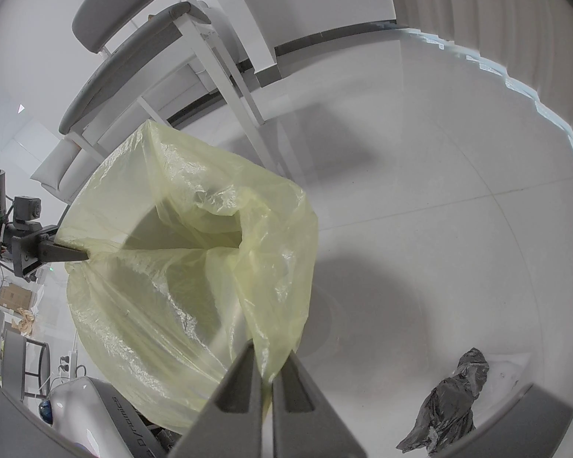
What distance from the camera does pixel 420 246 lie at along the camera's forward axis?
0.313 m

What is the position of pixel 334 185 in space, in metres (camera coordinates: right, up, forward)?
(0.112, 0.102, 0.445)

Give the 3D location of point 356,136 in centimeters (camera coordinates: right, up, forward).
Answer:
(20.1, 26.2, 50.9)

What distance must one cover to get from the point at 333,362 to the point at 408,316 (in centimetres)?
14.0

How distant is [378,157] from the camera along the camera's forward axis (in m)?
0.445

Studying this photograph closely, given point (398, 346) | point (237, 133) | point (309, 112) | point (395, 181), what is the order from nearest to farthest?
point (398, 346)
point (395, 181)
point (309, 112)
point (237, 133)

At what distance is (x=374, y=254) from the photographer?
335 mm

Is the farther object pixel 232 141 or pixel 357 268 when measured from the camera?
pixel 232 141

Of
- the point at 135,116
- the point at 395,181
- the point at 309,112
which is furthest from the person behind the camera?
the point at 135,116

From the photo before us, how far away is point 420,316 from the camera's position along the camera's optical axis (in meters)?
0.257

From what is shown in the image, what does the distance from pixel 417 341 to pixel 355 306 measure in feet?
0.379

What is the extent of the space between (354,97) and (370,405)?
0.858 metres

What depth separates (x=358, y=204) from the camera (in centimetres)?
39.8

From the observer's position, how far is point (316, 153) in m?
0.523

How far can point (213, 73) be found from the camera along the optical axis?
27.3cm

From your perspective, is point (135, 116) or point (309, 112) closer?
point (309, 112)

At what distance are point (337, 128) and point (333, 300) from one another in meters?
0.494

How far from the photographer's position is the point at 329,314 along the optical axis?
12.18 inches

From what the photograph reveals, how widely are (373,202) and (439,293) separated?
0.704 ft

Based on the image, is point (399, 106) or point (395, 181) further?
point (399, 106)

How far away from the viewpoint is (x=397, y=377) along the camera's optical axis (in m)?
0.222

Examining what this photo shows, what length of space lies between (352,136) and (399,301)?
44.4 cm

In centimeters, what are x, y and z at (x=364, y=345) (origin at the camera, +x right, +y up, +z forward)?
(12.7, -18.1, 26.5)
